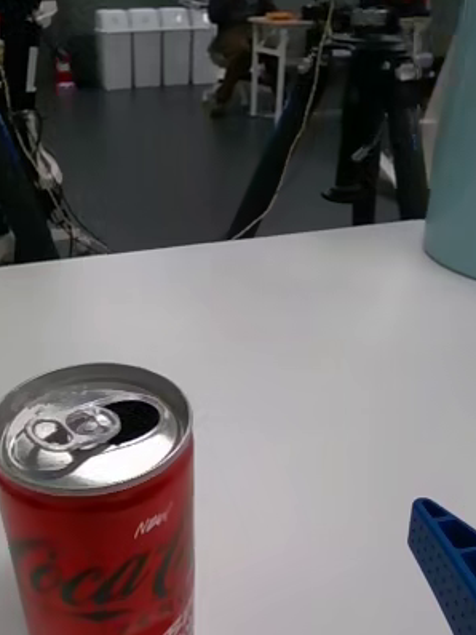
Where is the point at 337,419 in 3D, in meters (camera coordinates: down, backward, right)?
(0.053, -0.328, 0.051)

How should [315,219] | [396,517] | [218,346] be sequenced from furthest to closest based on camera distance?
[315,219], [218,346], [396,517]

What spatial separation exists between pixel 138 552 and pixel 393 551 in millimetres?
139

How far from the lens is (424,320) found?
42.9 centimetres

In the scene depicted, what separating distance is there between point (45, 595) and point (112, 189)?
362.4 cm

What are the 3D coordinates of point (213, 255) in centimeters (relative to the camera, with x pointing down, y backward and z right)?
(-5.1, -51.9, -2.1)

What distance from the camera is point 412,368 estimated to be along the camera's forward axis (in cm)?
37.5

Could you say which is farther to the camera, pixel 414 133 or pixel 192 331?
pixel 414 133

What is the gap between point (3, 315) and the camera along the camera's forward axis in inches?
16.34

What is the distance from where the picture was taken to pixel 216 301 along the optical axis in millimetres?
445

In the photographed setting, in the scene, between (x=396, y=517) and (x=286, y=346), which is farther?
(x=286, y=346)

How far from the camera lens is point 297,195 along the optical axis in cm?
346.6

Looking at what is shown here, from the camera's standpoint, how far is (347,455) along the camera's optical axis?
0.303 metres

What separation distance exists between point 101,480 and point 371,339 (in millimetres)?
288

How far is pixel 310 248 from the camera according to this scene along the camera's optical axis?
21.17 inches

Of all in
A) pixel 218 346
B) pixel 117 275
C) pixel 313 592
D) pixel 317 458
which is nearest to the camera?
pixel 313 592

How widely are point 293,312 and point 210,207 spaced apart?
2962 mm

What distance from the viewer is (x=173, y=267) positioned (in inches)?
19.48

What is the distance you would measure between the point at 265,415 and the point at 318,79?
643mm

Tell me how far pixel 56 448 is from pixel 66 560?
27mm

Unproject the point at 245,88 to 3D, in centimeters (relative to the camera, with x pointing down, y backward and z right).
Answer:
(-201.9, -565.7, 5.6)

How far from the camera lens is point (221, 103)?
5458mm

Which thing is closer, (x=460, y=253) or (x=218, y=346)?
(x=218, y=346)
